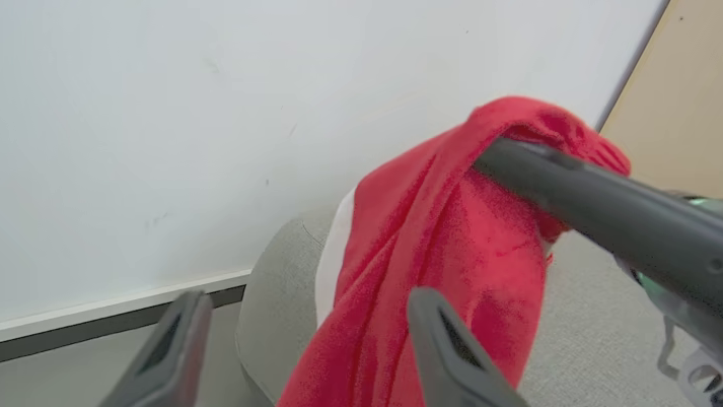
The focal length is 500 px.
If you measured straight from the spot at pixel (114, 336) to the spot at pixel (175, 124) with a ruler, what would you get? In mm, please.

About 371 mm.

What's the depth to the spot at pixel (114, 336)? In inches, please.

Looks like 29.8 in.

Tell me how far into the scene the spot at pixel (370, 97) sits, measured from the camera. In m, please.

0.929 m or so.

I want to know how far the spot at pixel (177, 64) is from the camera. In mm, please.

Approximately 640 mm.

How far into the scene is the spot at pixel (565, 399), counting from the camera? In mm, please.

The camera is 431 mm from the spot at pixel (565, 399).

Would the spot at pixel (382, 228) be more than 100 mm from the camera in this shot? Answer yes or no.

Yes.

